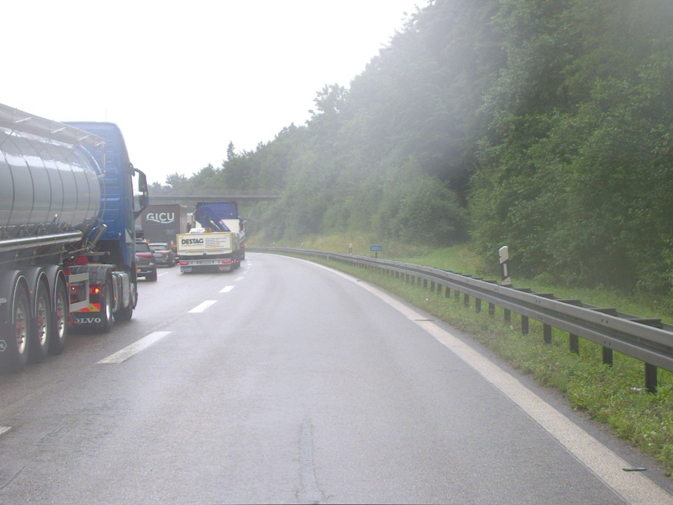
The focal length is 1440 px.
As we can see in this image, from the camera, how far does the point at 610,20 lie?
1828 inches

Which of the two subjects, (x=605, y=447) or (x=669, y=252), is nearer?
(x=605, y=447)

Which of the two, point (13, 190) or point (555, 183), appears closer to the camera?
point (13, 190)

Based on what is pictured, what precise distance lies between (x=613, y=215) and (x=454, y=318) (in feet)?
52.1

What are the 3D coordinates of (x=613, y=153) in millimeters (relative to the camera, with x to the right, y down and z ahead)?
(6911, -2451, 35976)

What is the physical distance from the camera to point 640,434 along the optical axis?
1034 cm

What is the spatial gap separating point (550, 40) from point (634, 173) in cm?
1013

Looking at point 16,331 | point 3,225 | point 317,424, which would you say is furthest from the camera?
point 3,225

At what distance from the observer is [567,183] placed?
1746 inches

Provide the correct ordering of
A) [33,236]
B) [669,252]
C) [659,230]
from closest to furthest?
[33,236], [669,252], [659,230]

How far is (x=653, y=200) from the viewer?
1421 inches

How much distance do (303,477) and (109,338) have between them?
13.9 metres

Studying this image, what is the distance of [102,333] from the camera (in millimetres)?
22659

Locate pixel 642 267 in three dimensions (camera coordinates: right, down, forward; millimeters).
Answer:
(8535, 402, 40234)

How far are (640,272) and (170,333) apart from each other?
68.6 ft

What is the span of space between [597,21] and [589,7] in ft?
12.5

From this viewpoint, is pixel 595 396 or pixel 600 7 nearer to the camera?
pixel 595 396

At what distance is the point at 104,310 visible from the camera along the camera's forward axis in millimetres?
22572

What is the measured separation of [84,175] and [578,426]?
12230 millimetres

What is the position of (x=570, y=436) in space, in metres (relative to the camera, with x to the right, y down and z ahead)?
(1.77, 1.38, 10.90)

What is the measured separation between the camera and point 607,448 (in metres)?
10.2

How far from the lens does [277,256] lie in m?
67.2

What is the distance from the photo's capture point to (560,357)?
16.6 m
